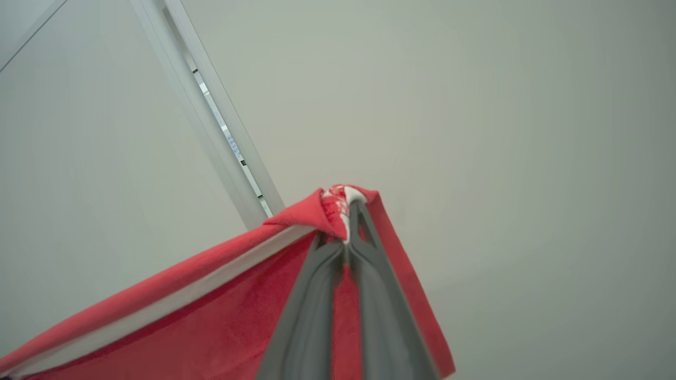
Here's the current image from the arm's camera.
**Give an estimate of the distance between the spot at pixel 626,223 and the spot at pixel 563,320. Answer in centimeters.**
approx. 17.7 centimeters

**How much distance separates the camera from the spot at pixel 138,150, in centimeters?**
approx. 47.1 centimeters

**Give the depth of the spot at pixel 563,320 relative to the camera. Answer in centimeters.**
approx. 40.2 centimeters

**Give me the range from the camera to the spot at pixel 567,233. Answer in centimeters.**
approx. 38.2 centimeters

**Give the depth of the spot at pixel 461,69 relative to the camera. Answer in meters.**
approx. 0.372 meters

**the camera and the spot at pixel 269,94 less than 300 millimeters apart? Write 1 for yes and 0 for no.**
0

